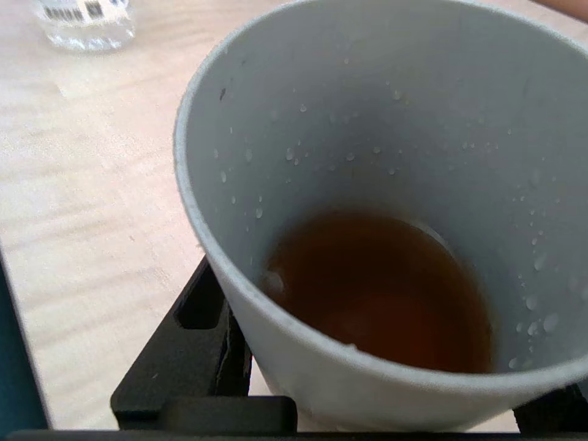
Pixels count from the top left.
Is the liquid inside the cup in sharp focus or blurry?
The liquid looks blurry and out of focus.
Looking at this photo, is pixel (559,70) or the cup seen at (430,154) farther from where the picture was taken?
The cup seen at (430,154).
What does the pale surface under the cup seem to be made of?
It seems to be made of light wood or a wood-look laminate.
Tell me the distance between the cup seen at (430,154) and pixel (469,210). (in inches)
0.6 inches.
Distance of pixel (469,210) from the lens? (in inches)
3.5 inches.
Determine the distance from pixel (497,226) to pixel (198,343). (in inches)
2.5 inches.
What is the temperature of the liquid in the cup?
Can't tell from the photo.
